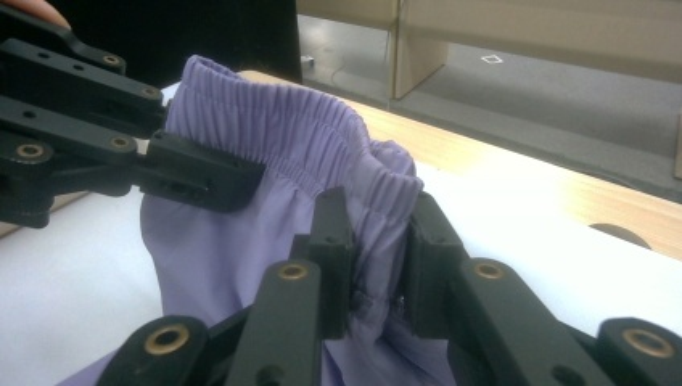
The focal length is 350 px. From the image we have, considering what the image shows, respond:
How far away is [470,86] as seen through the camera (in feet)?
6.285

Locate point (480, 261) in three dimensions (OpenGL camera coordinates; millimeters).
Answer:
(29, -14, -72)

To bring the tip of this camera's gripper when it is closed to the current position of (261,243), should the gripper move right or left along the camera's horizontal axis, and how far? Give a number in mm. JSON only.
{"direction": "left", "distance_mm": 36}

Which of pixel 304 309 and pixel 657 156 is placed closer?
pixel 304 309

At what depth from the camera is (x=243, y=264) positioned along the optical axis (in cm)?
12.6

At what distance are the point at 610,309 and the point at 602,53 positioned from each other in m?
1.369

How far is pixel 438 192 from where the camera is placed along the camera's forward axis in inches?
12.20

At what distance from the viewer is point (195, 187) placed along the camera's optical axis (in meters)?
0.105

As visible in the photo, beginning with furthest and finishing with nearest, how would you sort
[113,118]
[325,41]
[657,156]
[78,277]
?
[325,41] → [657,156] → [78,277] → [113,118]

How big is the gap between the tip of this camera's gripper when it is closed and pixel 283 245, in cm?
3.1

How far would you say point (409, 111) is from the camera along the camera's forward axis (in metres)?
1.743

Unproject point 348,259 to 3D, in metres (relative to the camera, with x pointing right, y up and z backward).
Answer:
(0.002, -0.014, -0.076)

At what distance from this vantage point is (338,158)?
109 millimetres

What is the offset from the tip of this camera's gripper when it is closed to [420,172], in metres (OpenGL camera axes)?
(0.067, 0.026, -0.219)

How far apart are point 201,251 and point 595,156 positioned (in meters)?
1.690

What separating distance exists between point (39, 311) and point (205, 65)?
0.237 m

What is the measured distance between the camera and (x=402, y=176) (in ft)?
0.275

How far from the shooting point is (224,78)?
0.381 ft

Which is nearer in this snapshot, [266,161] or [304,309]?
[304,309]

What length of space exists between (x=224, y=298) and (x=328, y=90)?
191.9cm

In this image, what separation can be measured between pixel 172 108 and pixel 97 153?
27mm

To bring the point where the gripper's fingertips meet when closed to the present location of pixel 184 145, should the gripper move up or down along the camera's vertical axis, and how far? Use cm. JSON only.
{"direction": "up", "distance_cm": 2.0}

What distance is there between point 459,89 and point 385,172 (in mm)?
2006

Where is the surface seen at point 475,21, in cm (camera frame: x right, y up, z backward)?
(53.9, 68.6, -139.0)

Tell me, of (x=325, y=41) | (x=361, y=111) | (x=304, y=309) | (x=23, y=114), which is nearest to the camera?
(x=304, y=309)

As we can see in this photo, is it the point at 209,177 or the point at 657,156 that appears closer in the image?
the point at 209,177

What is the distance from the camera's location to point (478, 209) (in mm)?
292
